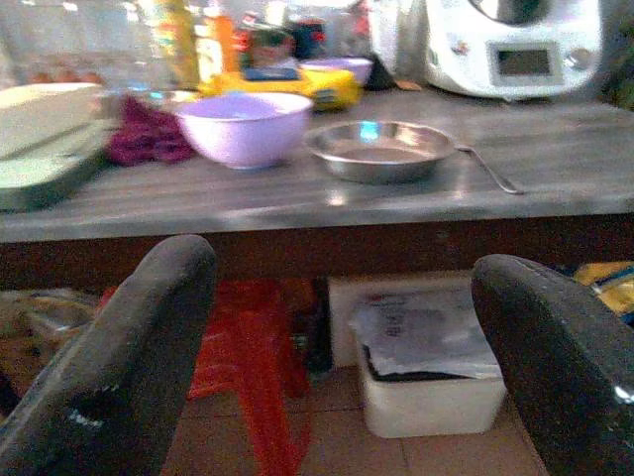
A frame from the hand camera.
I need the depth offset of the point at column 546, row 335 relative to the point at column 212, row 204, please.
-311 mm
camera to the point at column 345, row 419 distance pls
992 mm
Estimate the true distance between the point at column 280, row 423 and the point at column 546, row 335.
730 mm
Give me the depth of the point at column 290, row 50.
824 mm
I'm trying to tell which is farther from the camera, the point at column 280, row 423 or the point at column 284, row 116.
the point at column 280, row 423
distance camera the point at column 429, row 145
449 mm
